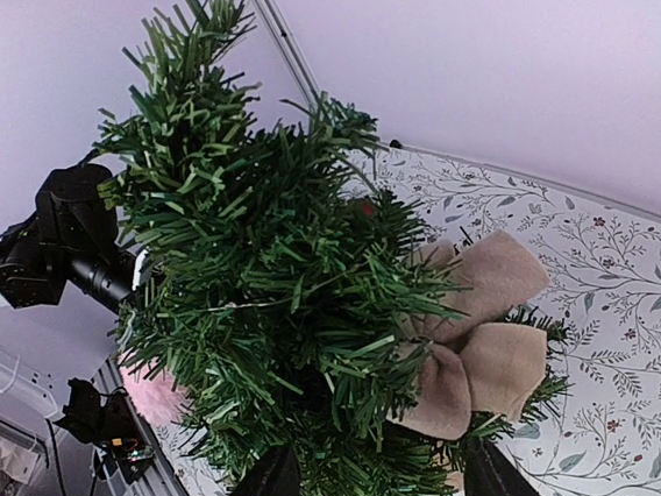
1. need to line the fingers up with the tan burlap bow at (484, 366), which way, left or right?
right
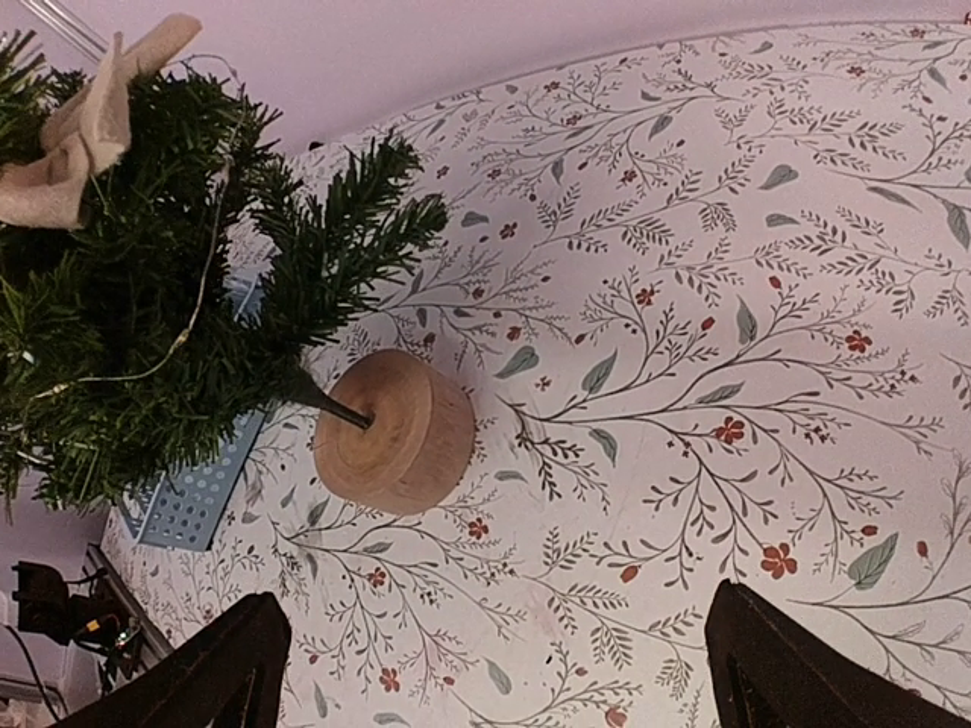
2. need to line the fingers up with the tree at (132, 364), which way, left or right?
left
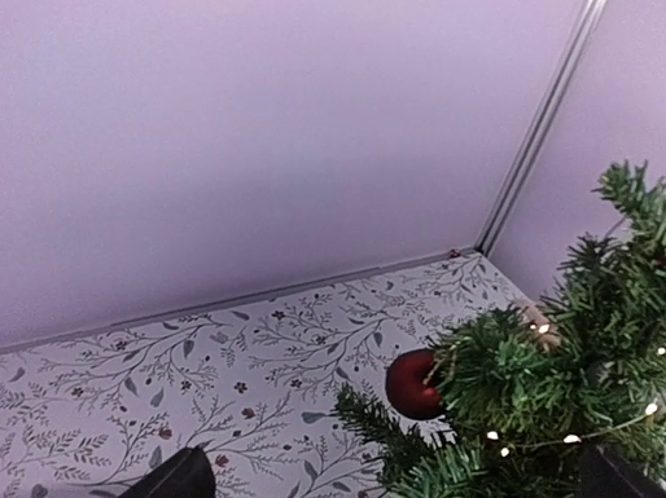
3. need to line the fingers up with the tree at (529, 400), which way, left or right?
right
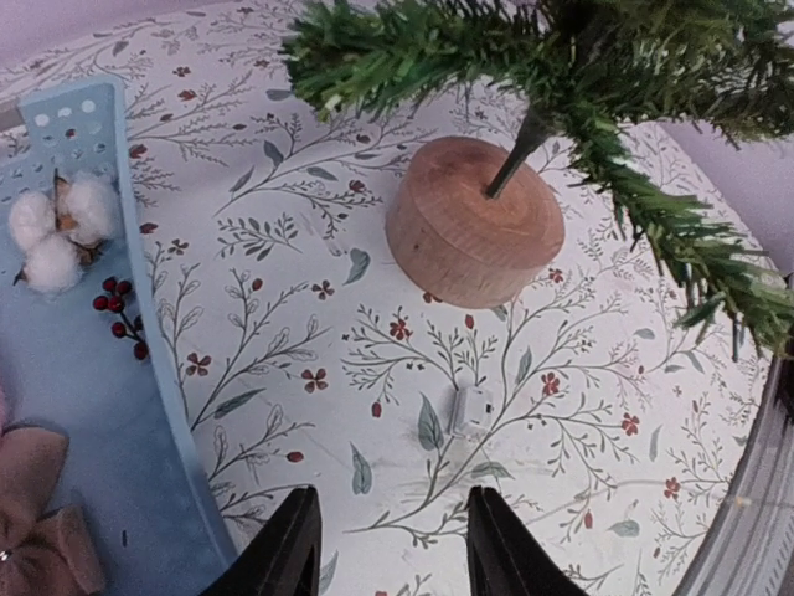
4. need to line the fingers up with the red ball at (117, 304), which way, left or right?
left
